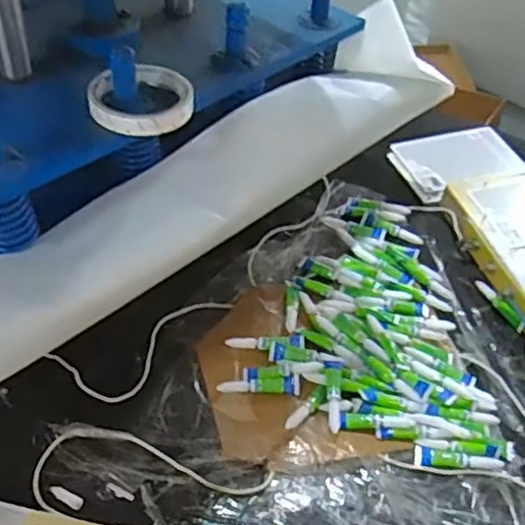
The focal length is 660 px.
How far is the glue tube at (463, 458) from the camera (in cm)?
64.0
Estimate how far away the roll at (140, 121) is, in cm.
57.5
